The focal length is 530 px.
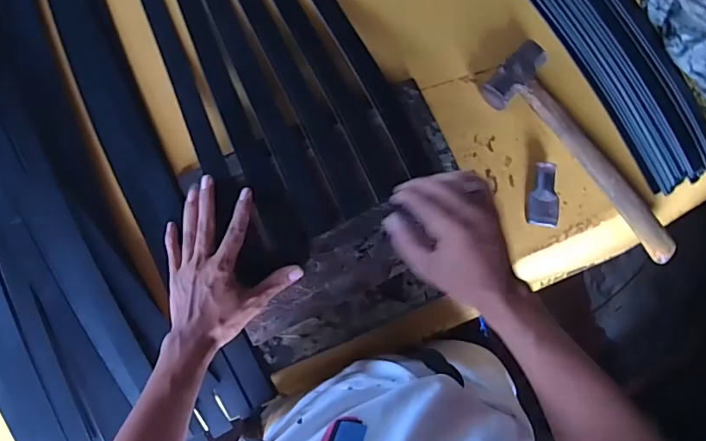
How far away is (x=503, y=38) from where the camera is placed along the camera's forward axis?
2.138 ft

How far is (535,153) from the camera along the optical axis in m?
0.642

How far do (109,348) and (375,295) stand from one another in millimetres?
307

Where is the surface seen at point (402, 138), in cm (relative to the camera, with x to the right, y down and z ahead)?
(5.6, -9.2, 58.6)

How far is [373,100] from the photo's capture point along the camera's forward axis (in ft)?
1.945

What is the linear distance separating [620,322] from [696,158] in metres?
0.921

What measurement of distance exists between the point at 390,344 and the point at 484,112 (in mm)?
309

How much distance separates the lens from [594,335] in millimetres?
1417

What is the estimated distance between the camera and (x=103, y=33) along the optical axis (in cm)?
60.1

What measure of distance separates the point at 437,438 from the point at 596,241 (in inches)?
15.03

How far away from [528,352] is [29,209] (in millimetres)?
555

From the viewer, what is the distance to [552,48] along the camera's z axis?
653 mm

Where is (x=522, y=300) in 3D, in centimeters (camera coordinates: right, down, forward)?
(15.6, 6.8, 46.3)

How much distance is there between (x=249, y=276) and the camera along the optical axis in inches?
21.95

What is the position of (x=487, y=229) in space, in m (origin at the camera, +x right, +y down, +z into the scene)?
(0.121, 0.006, 0.465)

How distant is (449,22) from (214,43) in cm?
29.4

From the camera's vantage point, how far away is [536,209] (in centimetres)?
62.1

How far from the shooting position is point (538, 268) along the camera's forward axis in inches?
24.99
